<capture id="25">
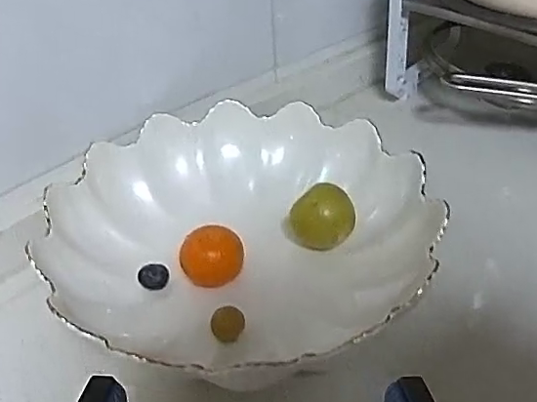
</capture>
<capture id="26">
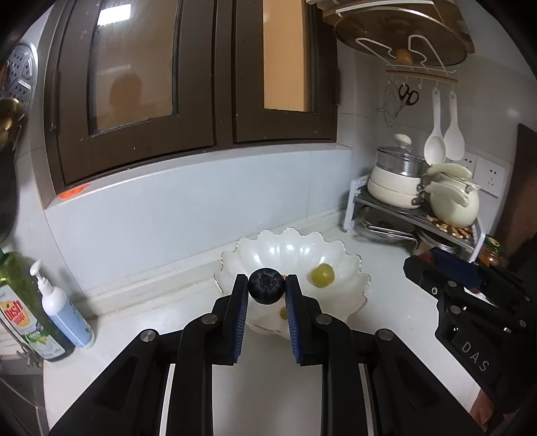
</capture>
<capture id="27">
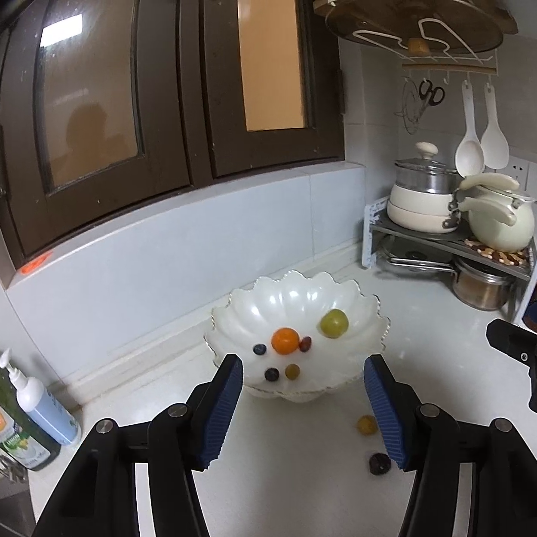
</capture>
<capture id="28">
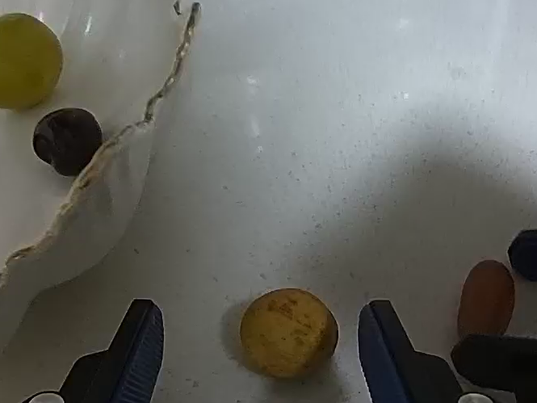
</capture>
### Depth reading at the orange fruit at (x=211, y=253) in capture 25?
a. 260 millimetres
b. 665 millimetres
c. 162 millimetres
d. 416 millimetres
d. 416 millimetres

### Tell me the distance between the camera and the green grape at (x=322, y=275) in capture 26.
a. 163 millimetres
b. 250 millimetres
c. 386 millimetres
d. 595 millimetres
c. 386 millimetres

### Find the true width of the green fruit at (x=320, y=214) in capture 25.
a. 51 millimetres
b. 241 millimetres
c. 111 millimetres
a. 51 millimetres

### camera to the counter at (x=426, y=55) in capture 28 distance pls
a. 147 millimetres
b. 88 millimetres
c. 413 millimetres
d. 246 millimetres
d. 246 millimetres

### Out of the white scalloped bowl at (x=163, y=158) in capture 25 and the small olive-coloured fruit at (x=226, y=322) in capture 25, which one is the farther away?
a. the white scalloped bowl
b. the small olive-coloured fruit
a. the white scalloped bowl

